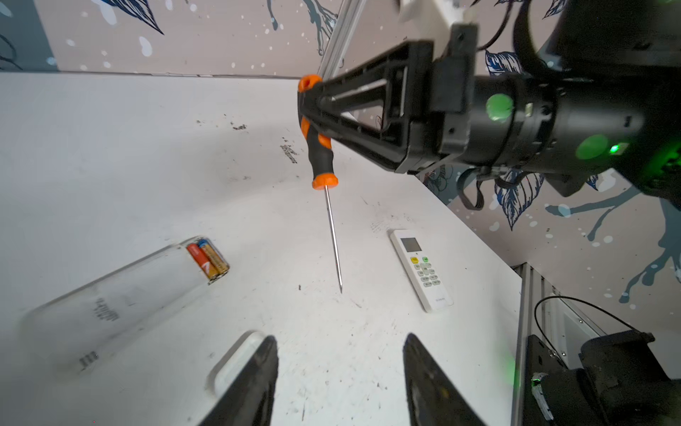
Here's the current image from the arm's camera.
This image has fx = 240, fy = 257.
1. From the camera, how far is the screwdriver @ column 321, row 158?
17.7 centimeters
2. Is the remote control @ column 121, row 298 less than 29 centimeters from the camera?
yes
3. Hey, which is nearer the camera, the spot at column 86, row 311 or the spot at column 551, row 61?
the spot at column 551, row 61
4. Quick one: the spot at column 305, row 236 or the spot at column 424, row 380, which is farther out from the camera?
the spot at column 305, row 236
